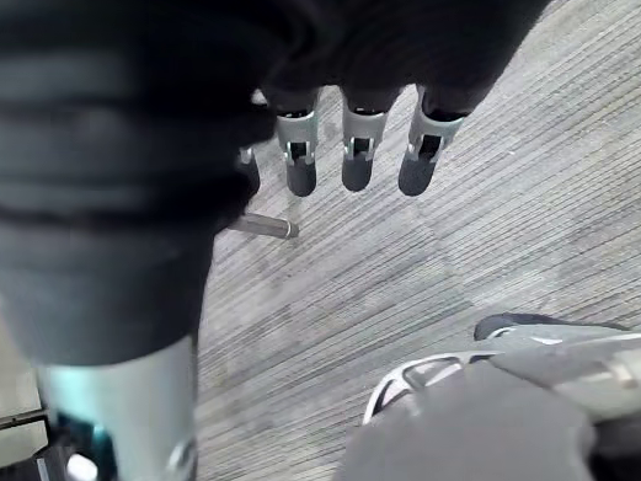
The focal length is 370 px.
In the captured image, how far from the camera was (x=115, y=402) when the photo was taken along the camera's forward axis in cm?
6.3

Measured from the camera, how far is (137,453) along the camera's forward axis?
0.067m

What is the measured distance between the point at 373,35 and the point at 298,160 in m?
0.095

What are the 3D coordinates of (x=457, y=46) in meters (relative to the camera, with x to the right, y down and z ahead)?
(0.026, -0.037, 0.076)

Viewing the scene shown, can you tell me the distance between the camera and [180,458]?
0.241 ft

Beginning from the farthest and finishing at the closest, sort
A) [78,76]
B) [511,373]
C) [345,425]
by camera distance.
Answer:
[345,425] → [511,373] → [78,76]

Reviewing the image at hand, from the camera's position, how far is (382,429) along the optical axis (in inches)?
4.82

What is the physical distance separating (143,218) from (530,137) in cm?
61.1

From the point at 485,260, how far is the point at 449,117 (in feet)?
1.603

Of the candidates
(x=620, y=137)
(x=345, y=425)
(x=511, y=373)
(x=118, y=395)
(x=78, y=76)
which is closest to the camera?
(x=78, y=76)

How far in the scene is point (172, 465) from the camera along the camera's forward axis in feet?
0.237

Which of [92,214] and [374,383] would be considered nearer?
[92,214]

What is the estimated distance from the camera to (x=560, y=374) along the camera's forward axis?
103 mm

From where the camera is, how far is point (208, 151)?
5.4 centimetres

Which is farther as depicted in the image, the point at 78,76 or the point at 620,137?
the point at 620,137

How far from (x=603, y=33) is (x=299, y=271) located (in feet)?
1.843

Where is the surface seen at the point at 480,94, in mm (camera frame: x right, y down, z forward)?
(42, -38, 103)

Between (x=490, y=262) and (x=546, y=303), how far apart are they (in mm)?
90

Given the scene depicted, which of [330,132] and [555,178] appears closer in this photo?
[555,178]

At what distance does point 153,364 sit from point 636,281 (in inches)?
23.81

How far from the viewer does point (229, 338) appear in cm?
79.7

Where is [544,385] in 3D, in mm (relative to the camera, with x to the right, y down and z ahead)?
(60, 39, 101)

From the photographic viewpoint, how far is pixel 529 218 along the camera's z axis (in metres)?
0.548
